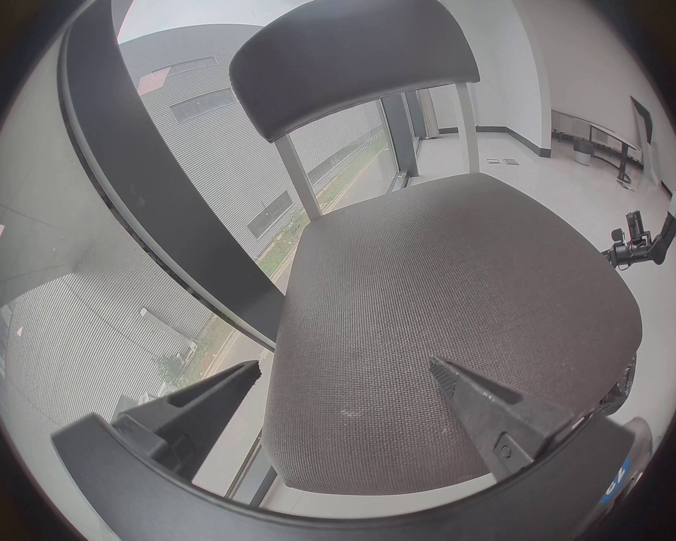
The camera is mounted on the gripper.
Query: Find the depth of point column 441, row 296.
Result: 14.6 cm.
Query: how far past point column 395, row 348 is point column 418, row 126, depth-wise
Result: 184.9 cm.
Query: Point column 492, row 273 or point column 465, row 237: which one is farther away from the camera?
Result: Point column 465, row 237.
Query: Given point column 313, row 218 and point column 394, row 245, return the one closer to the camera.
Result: Point column 394, row 245.
